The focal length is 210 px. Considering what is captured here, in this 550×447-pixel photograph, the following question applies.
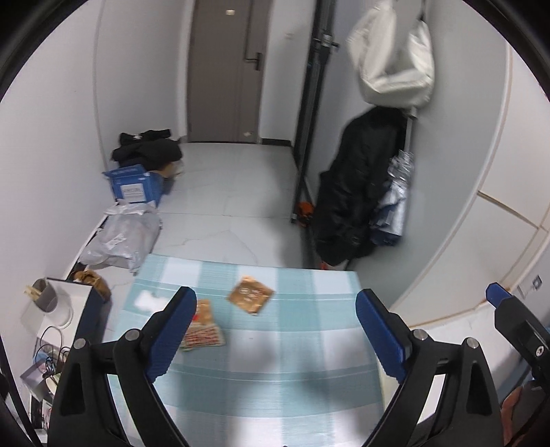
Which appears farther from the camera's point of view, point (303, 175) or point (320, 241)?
point (303, 175)

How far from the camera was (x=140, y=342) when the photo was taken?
0.061m

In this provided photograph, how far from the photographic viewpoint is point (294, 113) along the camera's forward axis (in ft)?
6.820

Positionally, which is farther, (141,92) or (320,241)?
(141,92)

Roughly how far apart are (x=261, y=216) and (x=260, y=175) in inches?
22.08

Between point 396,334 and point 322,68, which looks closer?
point 396,334

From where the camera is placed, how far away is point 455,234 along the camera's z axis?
306 mm

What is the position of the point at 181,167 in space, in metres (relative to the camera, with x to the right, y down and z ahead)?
(-0.768, -0.556, 1.575)

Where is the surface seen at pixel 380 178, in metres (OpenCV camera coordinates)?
(0.240, -0.128, 0.424)

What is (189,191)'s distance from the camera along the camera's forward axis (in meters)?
1.383

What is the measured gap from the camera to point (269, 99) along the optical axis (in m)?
1.970

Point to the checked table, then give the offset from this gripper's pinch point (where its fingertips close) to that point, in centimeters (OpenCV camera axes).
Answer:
[309,344], offset (5.7, 13.9, 17.2)

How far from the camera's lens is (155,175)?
1130 millimetres

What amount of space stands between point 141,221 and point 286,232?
0.778m

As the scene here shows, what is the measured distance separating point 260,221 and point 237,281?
2.774ft

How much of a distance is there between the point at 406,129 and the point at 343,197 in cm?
23.4

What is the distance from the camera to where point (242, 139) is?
227.4cm

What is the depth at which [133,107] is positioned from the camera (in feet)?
3.447
